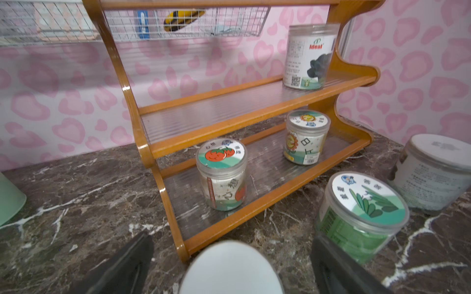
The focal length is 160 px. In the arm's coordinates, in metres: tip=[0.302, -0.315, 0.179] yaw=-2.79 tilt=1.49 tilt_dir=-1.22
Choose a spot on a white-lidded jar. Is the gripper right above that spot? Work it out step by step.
White-lidded jar: pixel (230, 267)
Where the gripper would land: (234, 290)
Offset right in the picture ≈ -0.003 m
Offset up in the picture ≈ 0.015 m
Picture right, in the arm's axes = (cos(yaw), sin(yaw)) = (cos(-2.79), sin(-2.79)) = (-0.939, -0.344)
Picture up, in the arm's axes = (-sin(yaw), cos(yaw)) = (0.344, -0.939)
Move = offset right × picture right + offset up × picture up = -0.003 × (-0.939, -0.344) + 0.015 × (0.344, -0.939) = (0.008, -0.013) m
New position = tip + move = (0.302, -0.315) + (0.008, -0.013) = (0.310, -0.328) m
Distance to move = √(0.008² + (-0.013)²) = 0.015 m
Lined up (within 0.02 m)? 0.015 < 0.02, so yes
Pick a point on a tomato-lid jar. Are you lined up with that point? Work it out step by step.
Tomato-lid jar: pixel (221, 175)
Where the gripper would land: (234, 290)
Offset right in the picture ≈ -0.016 m
Offset up in the picture ≈ 0.126 m
Picture right, in the arm's axes = (cos(yaw), sin(yaw)) = (cos(-2.79), sin(-2.79)) = (-0.939, -0.344)
Picture up, in the arm's axes = (-sin(yaw), cos(yaw)) = (0.344, -0.939)
Move = offset right × picture right + offset up × picture up = -0.016 × (-0.939, -0.344) + 0.126 × (0.344, -0.939) = (0.058, -0.113) m
New position = tip + move = (0.302, -0.315) + (0.058, -0.113) = (0.360, -0.428) m
Distance to move = √(0.058² + (-0.113)²) = 0.127 m
Lined up (within 0.02 m)? 0.127 ≥ 0.02, so no
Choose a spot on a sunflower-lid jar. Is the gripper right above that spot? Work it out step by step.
Sunflower-lid jar: pixel (305, 137)
Where the gripper would land: (234, 290)
Offset right in the picture ≈ 0.149 m
Offset up in the picture ≈ 0.234 m
Picture right, in the arm's axes = (cos(yaw), sin(yaw)) = (cos(-2.79), sin(-2.79)) = (-0.939, -0.344)
Picture up, in the arm's axes = (-sin(yaw), cos(yaw)) = (0.344, -0.939)
Move = offset right × picture right + offset up × picture up = 0.149 × (-0.939, -0.344) + 0.234 × (0.344, -0.939) = (-0.059, -0.271) m
New position = tip + move = (0.302, -0.315) + (-0.059, -0.271) = (0.243, -0.586) m
Distance to move = √((-0.059)² + (-0.271)²) = 0.277 m
Lined up (within 0.02 m)? 0.277 ≥ 0.02, so no
